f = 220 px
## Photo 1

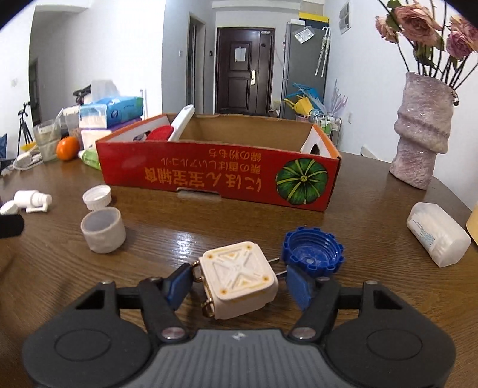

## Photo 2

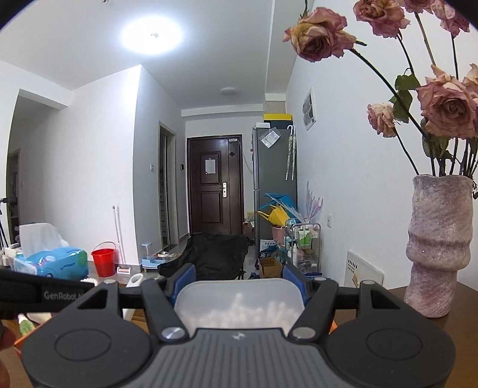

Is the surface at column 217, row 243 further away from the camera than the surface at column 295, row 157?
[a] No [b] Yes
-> [a] No
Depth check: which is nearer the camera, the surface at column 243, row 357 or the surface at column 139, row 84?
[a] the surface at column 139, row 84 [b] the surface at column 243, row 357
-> [b] the surface at column 243, row 357
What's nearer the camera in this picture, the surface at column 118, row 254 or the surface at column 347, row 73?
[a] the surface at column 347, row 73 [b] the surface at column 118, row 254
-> [a] the surface at column 347, row 73
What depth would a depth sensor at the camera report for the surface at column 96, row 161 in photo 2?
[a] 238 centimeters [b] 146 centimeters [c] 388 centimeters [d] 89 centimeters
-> [a] 238 centimeters
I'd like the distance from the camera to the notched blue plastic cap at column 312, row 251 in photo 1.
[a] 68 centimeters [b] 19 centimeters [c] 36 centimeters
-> [b] 19 centimeters
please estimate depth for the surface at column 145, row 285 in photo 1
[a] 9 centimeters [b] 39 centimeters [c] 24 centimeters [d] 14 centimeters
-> [a] 9 centimeters
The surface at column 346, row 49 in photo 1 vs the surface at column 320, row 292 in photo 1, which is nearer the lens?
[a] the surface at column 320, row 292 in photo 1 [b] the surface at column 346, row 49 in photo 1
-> [a] the surface at column 320, row 292 in photo 1
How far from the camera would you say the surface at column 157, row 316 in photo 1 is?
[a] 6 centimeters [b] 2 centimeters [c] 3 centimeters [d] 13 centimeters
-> [a] 6 centimeters
